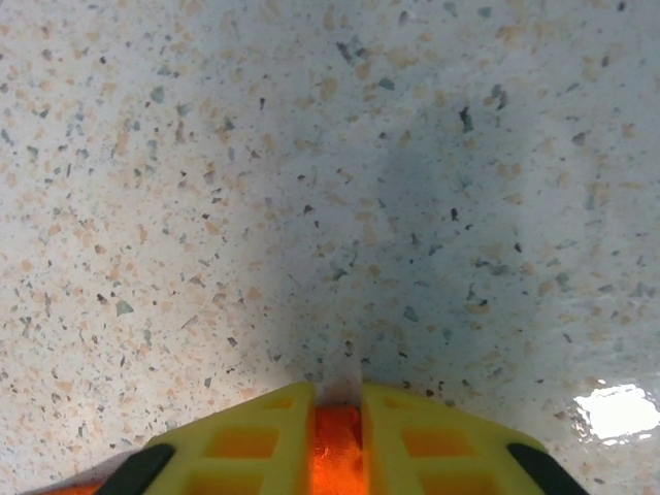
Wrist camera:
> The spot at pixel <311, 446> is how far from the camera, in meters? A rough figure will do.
Estimated at 0.08 meters.
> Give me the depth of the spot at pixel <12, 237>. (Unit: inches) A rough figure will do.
Approximately 4 inches.
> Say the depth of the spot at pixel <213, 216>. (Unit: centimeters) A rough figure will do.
I'd estimate 9 centimeters.
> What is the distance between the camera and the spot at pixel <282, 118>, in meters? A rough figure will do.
Roughly 0.08 meters.
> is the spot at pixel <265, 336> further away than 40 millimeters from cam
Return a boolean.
True
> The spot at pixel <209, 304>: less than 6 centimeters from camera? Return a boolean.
False
